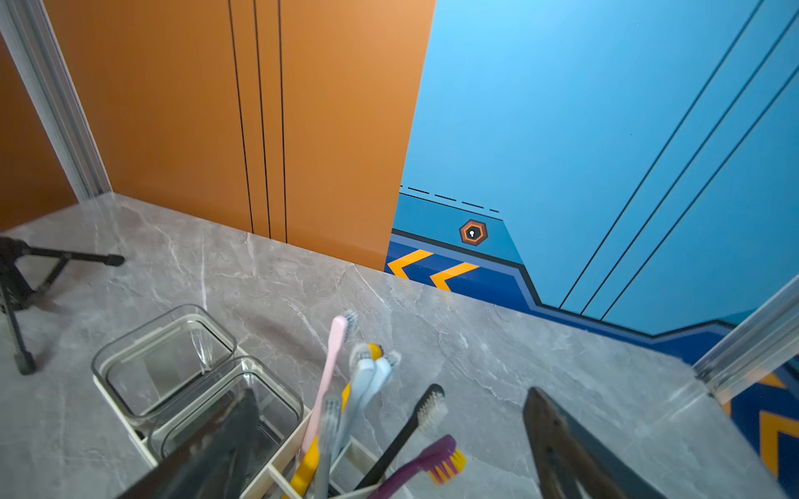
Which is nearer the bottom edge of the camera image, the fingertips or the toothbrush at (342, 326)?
The fingertips are nearer the bottom of the camera image than the toothbrush at (342, 326).
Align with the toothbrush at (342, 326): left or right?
For the toothbrush at (342, 326), it's left.
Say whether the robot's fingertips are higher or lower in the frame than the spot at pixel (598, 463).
The robot's fingertips are higher in the frame.
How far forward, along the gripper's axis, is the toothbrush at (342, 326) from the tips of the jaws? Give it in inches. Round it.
3 inches along the approach axis.
